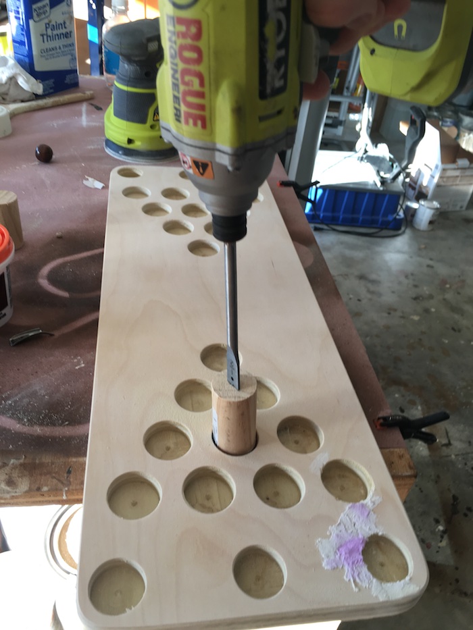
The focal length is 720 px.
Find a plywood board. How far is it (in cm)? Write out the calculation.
Position in the image: (172, 463)
Edge pixels: (148, 169), (280, 622)
Size in pixels = √((280 − 148)² + (622 − 169)²) = 472 px
Real size ≈ 40.7 cm
Distance from the camera = focal length × real size / size in pixels = 720 × 40.7 / 472 = 62.1 cm
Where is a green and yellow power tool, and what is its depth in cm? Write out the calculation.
Position in the image: (135, 94)
Edge pixels: (136, 21), (136, 161)
Size in pixels = 161 − 21 = 140 px
Real size ≈ 19.2 cm
Distance from the camera = focal length × real size / size in pixels = 720 × 19.2 / 140 = 98.7 cm
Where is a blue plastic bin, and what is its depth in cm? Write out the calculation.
Position in the image: (355, 207)
Edge pixels: (306, 204), (402, 211)
Size in pixels = √((402 − 306)² + (211 − 204)²) = 96 px
Real size ≈ 24.0 cm
Distance from the camera = focal length × real size / size in pixels = 720 × 24.0 / 96 = 180.0 cm
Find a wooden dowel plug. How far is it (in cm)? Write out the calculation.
Position in the image: (234, 414)
Edge pixels: (226, 371), (235, 454)
Size in pixels = √((235 − 226)² + (454 − 371)²) = 83 px
Real size ≈ 7.0 cm
Distance from the camera = focal length × real size / size in pixels = 720 × 7.0 / 83 = 60.7 cm
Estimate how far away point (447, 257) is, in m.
1.773
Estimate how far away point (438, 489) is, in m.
1.180
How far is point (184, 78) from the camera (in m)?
0.517
